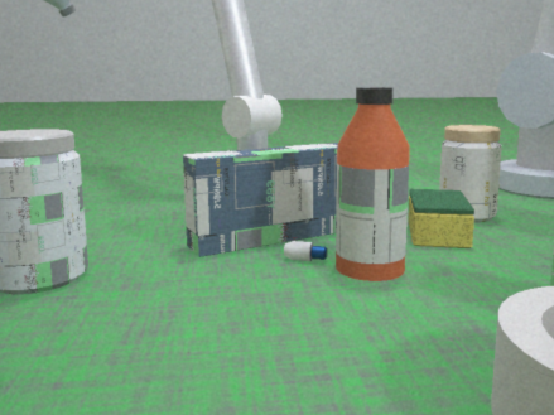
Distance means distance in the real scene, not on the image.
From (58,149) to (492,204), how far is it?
0.45m

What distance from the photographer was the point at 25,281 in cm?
39.6

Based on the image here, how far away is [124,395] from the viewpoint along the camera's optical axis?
27.7cm

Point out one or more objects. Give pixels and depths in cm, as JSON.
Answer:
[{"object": "plug", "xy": [304, 251], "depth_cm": 45.9}, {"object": "jar", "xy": [28, 210], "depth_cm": 38.5}]

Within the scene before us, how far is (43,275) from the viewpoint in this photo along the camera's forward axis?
400 mm

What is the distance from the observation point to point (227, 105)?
656 millimetres

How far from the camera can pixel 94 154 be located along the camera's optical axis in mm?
1131

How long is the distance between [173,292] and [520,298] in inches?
9.77

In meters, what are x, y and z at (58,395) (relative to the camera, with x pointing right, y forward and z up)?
(-0.114, 0.278, -0.098)

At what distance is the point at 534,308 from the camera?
0.854 feet

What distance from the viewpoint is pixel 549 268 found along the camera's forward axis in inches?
17.49

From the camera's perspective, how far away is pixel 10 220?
1.258 feet

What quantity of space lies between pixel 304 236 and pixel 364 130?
162 mm

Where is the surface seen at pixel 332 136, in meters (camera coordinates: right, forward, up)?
(0.156, 1.427, 0.200)
